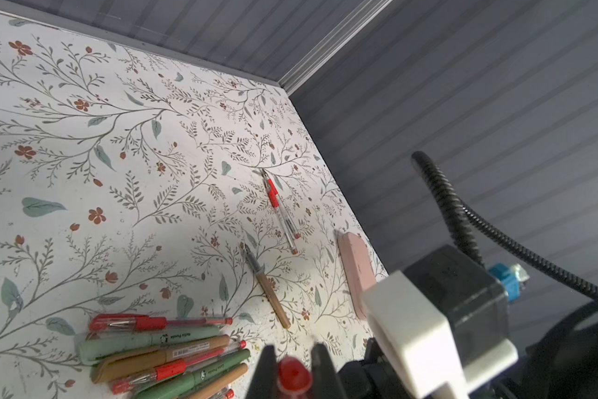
Query: teleop check: sideways distance from claw to the brown pen seen at (120, 366) (centimetres)? Reply in plain English.
Result: The horizontal offset in the image from the tool tip to the brown pen seen at (120, 366) is 14 cm to the left.
Query: How much reach is still needed along the approach axis to get level with the brown pen seen at (120, 366) (centimetres)? Reply in plain English.
Result: The brown pen seen at (120, 366) lies ahead of the gripper tips, along the gripper axis, by 10 cm.
Query: Along the line the hand is pointing, how far ahead of the fingertips does the red pen seen at (107, 321) lie (centimetres)? Reply in plain English.
Result: Along the tool axis, the red pen seen at (107, 321) sits beyond the tool tip by 13 cm.
